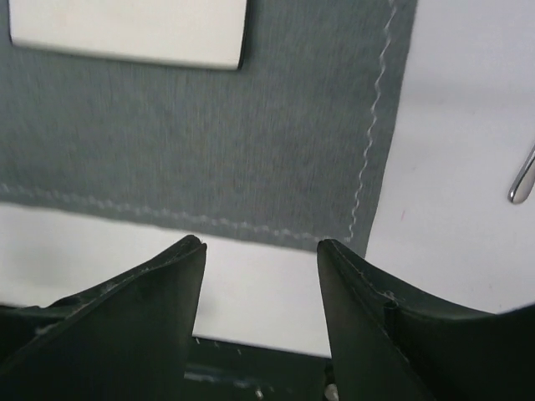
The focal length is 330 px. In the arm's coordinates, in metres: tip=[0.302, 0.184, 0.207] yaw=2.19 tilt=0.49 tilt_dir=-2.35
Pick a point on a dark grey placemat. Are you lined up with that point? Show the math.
Dark grey placemat: at (261, 152)
Spot straight below the gripper: (281, 143)
Error right in the image: about -0.021 m
Error up in the image: about -0.010 m
Image right, in the arm's axes = (cos(yaw), sin(yaw)) = (cos(2.19), sin(2.19)) = (-0.580, 0.814)
Image up, in the arm's axes = (-sin(yaw), cos(yaw)) = (-0.814, -0.580)
Move = error right * image right + error up * image up = -0.021 * (-0.580, 0.814) + (-0.010) * (-0.814, -0.580) = (0.020, -0.011) m
Target = tip + move = (0.302, 0.184) + (0.020, -0.011) = (0.322, 0.173) m
Distance to move = sqrt(0.020^2 + (-0.011)^2) = 0.023 m
Lined up (within 0.02 m)? 0.023 >= 0.02, so no
